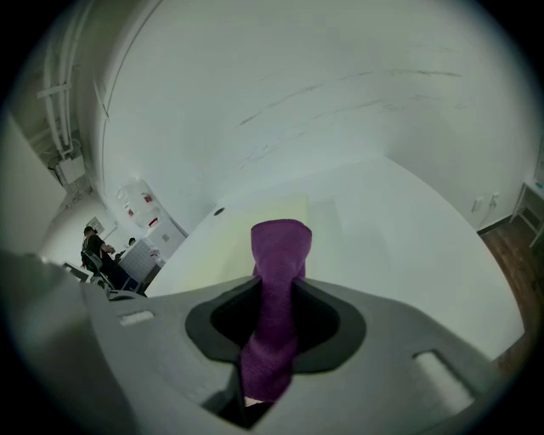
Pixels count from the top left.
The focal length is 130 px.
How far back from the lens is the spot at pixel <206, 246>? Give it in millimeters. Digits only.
413

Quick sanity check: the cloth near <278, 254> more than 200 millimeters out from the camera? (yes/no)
no

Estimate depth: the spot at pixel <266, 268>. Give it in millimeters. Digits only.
101

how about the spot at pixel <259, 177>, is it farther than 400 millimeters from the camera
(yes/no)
yes

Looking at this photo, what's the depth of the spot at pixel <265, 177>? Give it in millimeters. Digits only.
585

